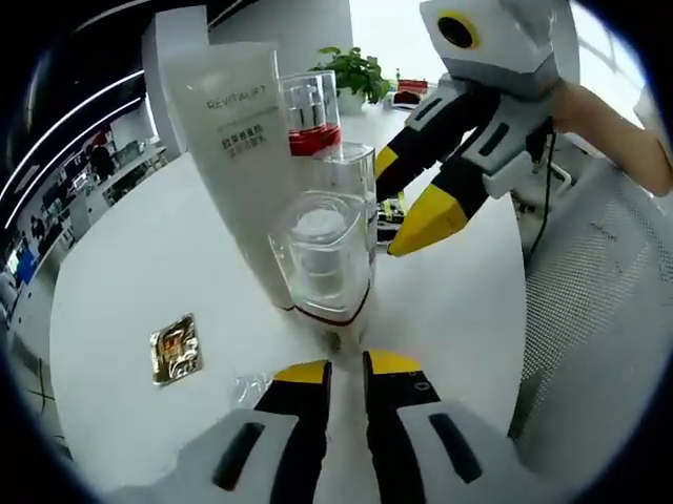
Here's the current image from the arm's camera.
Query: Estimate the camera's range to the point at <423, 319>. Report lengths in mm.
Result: 163 millimeters
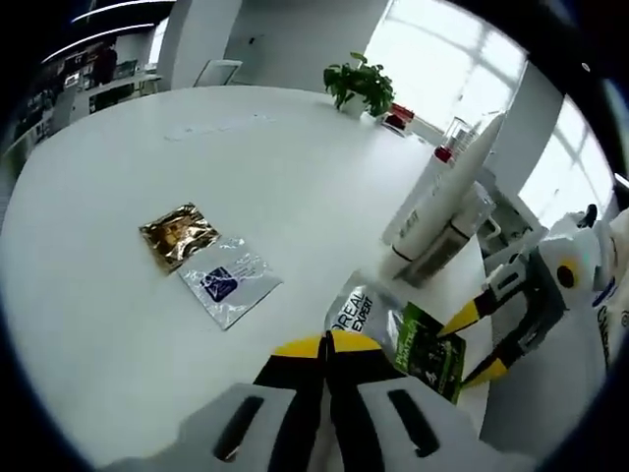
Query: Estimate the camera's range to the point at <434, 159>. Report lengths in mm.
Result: 171 millimeters
